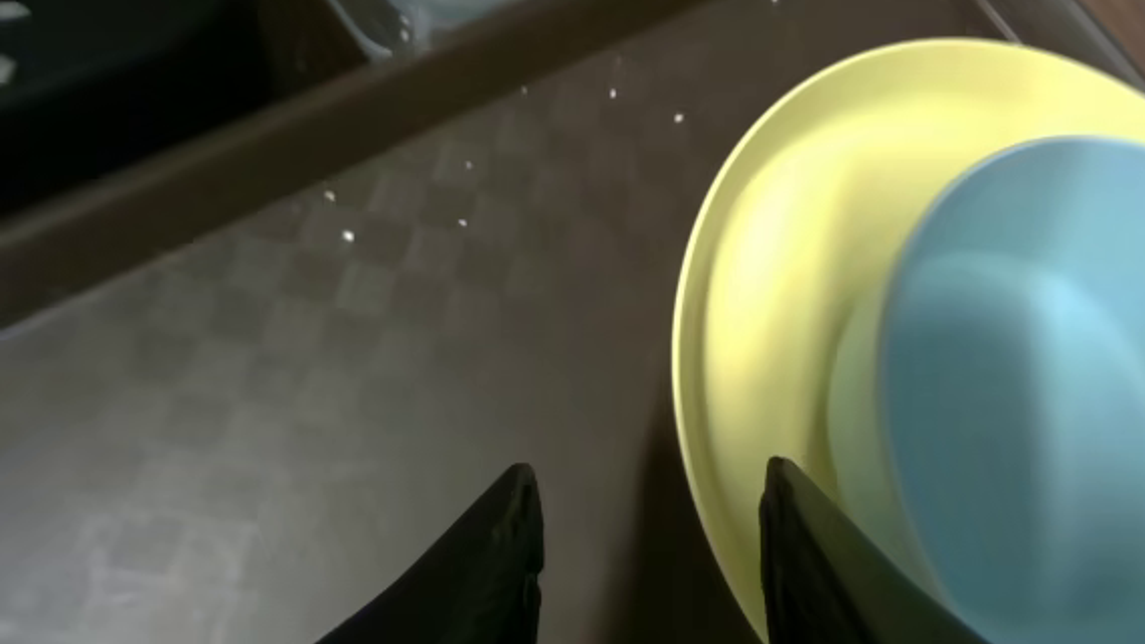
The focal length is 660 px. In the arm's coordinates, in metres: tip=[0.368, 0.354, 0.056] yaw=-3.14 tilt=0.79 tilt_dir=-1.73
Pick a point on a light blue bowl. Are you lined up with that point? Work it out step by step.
Light blue bowl: pixel (1083, 371)
Where the gripper would land, going straight down: (595, 520)
Offset right in the image: about 0.122 m
Offset up in the image: about 0.037 m
Image right, in the arm's axes = (cos(yaw), sin(yaw)) = (cos(-3.14), sin(-3.14)) = (-1.000, -0.002)
Image up, in the arm's axes = (-sin(yaw), cos(yaw)) = (0.002, -1.000)
Move = offset right * image right + offset up * image up = 0.122 * (-1.000, -0.002) + 0.037 * (0.002, -1.000) = (-0.122, -0.037) m
New position = tip + move = (0.368, 0.354) + (-0.122, -0.037) = (0.246, 0.317) m
Distance to move = sqrt((-0.122)^2 + (-0.037)^2) = 0.127 m
Lined up (within 0.02 m)? 0.127 >= 0.02, so no
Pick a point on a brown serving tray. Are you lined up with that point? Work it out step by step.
Brown serving tray: pixel (278, 395)
Where the gripper would land, going straight down: (595, 520)
Offset right in the image: about -0.072 m
Offset up in the image: about 0.025 m
Image right, in the arm's axes = (cos(yaw), sin(yaw)) = (cos(-3.14), sin(-3.14)) = (-1.000, -0.002)
Image up, in the arm's axes = (-sin(yaw), cos(yaw)) = (0.002, -1.000)
Move = offset right * image right + offset up * image up = -0.072 * (-1.000, -0.002) + 0.025 * (0.002, -1.000) = (0.072, -0.025) m
New position = tip + move = (0.368, 0.354) + (0.072, -0.025) = (0.440, 0.329) m
Distance to move = sqrt(0.072^2 + (-0.025)^2) = 0.076 m
Lined up (within 0.02 m)? 0.076 >= 0.02, so no
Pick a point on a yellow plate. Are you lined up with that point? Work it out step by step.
Yellow plate: pixel (842, 164)
Where the gripper would land, going straight down: (595, 520)
Offset right in the image: about 0.062 m
Offset up in the image: about 0.090 m
Image right, in the arm's axes = (cos(yaw), sin(yaw)) = (cos(-3.14), sin(-3.14)) = (-1.000, -0.002)
Image up, in the arm's axes = (-sin(yaw), cos(yaw)) = (0.002, -1.000)
Move = offset right * image right + offset up * image up = 0.062 * (-1.000, -0.002) + 0.090 * (0.002, -1.000) = (-0.062, -0.090) m
New position = tip + move = (0.368, 0.354) + (-0.062, -0.090) = (0.306, 0.264) m
Distance to move = sqrt((-0.062)^2 + (-0.090)^2) = 0.109 m
Lined up (within 0.02 m)? 0.109 >= 0.02, so no
